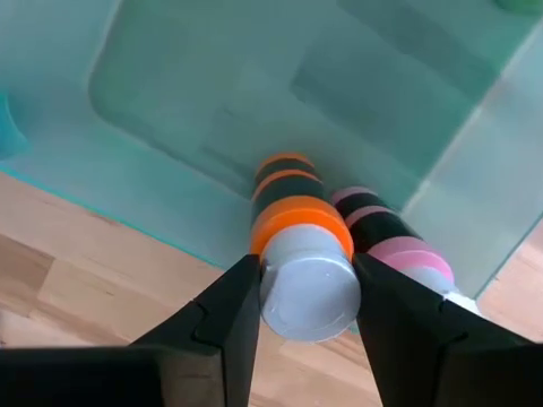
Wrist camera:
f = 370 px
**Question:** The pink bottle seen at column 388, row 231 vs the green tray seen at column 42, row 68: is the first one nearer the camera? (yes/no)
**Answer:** Yes.

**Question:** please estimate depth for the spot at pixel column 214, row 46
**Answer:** 6.4 in.

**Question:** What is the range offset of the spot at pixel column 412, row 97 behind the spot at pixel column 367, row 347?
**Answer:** By about 3.4 in.

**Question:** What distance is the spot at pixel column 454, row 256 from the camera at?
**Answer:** Roughly 8.2 in from the viewpoint.

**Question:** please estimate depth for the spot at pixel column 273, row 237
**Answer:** 4.1 in from the camera.

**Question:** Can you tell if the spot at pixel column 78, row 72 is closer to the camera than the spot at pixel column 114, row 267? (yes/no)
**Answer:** Yes.

